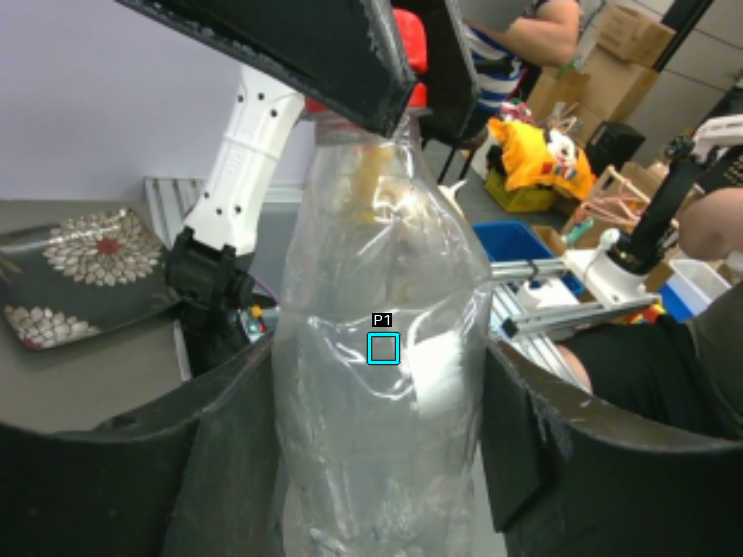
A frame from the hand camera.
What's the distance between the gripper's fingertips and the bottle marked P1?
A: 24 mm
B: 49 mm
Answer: B
